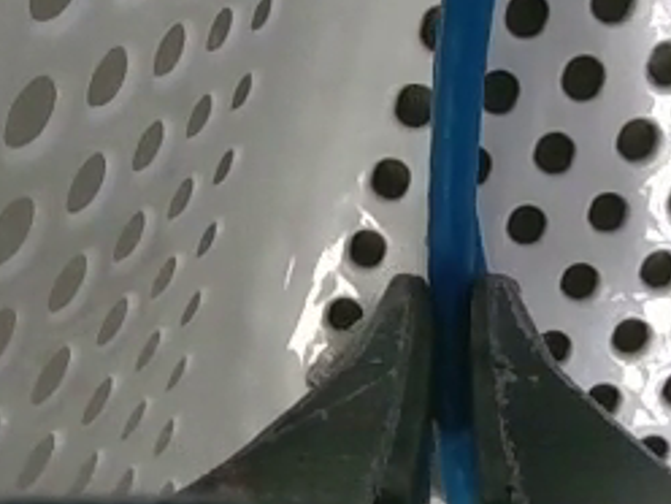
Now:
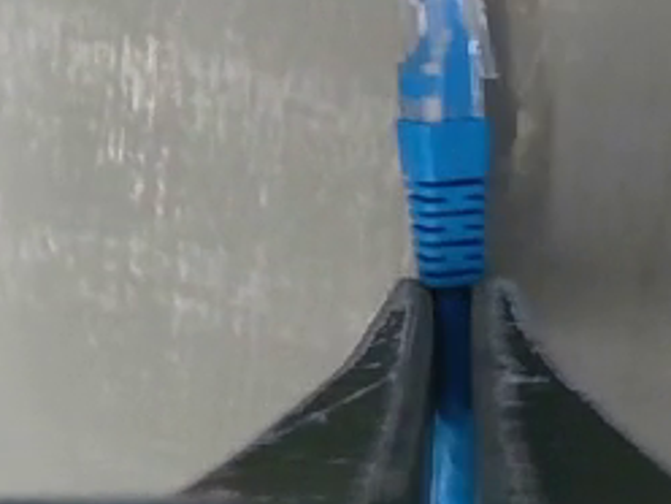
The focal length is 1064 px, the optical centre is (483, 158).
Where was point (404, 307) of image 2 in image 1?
on the gripper
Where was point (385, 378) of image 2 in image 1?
on the gripper
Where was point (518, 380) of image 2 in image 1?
on the gripper
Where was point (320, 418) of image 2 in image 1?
on the gripper
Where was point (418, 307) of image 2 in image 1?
on the gripper
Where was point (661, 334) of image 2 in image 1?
out of view
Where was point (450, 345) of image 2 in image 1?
on the gripper
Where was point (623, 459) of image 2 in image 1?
on the gripper
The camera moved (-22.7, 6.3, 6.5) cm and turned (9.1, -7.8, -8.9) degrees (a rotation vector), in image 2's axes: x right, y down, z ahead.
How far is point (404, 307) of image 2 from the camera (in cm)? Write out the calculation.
In image 1: it moves with the camera, so can't triangulate
Depth ≈ 12.8 cm
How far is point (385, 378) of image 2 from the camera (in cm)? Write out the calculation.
In image 1: it moves with the camera, so can't triangulate
Depth ≈ 10.3 cm
